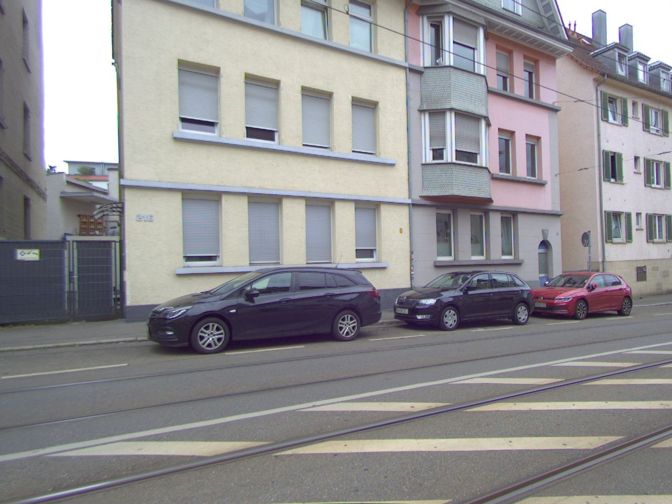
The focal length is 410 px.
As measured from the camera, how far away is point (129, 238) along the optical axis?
10.3 metres

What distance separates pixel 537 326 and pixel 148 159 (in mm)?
10354

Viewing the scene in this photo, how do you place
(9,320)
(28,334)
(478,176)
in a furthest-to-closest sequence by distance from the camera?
(478,176), (9,320), (28,334)

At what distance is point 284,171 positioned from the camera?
1213 centimetres

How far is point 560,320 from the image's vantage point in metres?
11.0

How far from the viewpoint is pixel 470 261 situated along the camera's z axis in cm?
1545

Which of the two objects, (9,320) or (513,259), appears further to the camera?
(513,259)

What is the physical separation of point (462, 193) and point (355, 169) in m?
4.24

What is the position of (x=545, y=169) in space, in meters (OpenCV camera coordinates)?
(9.28, -3.53, 17.77)

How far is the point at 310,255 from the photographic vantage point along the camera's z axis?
12.7 m

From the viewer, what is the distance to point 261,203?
1207cm

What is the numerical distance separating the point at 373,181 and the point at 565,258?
13184mm

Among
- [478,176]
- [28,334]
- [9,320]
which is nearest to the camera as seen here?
[28,334]

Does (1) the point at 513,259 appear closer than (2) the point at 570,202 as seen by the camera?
Yes

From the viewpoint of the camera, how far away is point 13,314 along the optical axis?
9915 mm

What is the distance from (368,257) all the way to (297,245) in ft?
8.72

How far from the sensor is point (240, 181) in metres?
11.6

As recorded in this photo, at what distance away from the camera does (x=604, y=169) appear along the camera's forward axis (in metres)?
19.8

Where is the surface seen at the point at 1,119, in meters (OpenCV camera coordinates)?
(-9.79, -3.73, 12.88)

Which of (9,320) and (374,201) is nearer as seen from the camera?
(9,320)

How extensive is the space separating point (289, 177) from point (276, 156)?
68 cm

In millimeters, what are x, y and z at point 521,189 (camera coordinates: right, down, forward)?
(7850, -2560, 17012)

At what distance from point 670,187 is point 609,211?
258 inches
